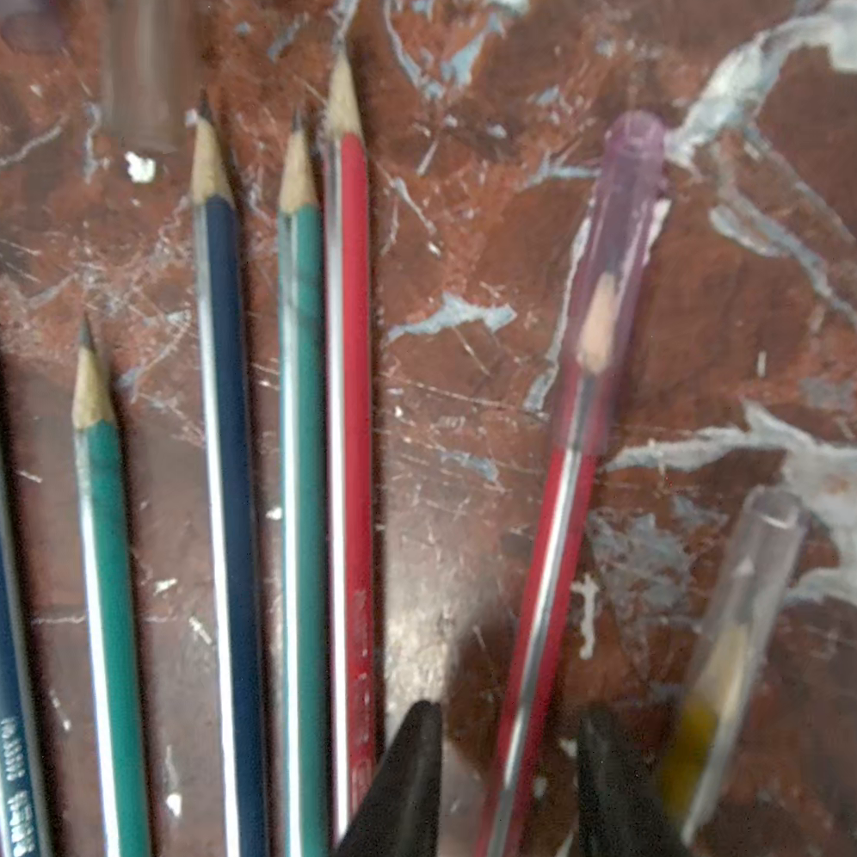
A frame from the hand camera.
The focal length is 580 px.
Question: Could you tell me how far to the left or right the red pencil at x=354, y=683 is from the fingers?
(A) left by 2.7 cm
(B) right by 2.7 cm
Answer: (A)

Question: How much further along its pointing direction must the tool tip go to reach the level of the red pencil at x=354, y=683? Use cm.
Answer: 0.7 cm.

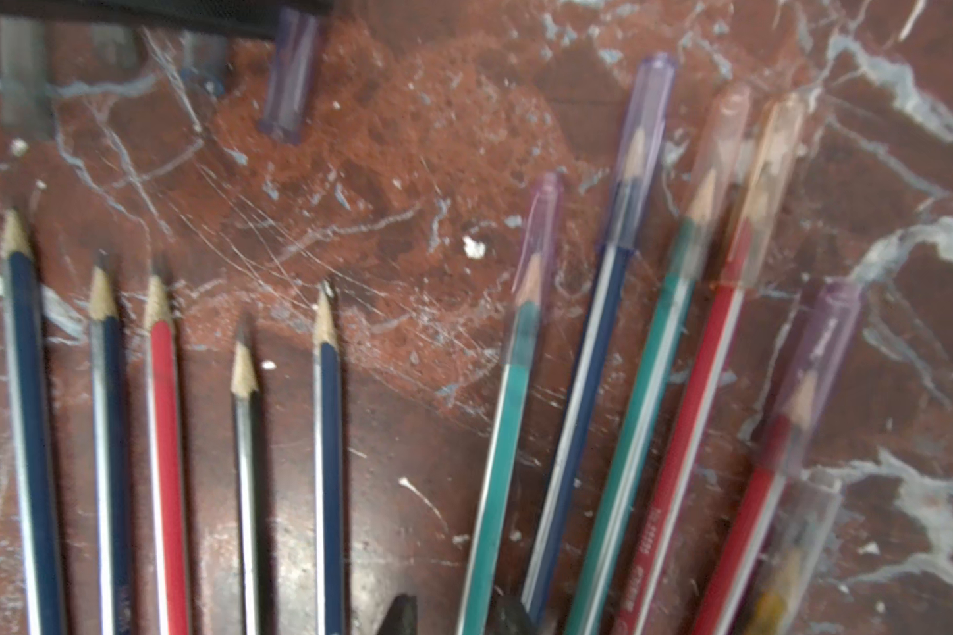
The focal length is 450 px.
Question: Could you tell me how far to the left or right the teal pencil at x=543, y=214 is from the fingers?
(A) right by 2.3 cm
(B) left by 2.3 cm
Answer: (A)

Question: How much further along its pointing direction must the tool tip go to reach the level of the teal pencil at x=543, y=214?
(A) 4.2 cm
(B) 6.2 cm
Answer: (B)

